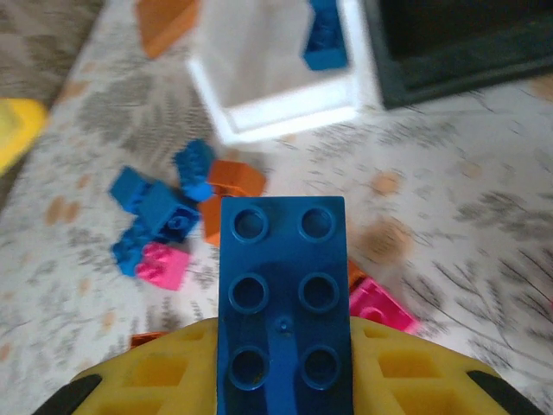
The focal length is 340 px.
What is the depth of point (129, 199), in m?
0.293
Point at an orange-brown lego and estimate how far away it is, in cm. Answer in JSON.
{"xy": [164, 19], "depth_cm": 40.5}
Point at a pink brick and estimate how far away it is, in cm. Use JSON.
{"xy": [164, 264], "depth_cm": 26.2}
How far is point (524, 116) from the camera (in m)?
0.190
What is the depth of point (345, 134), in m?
0.245
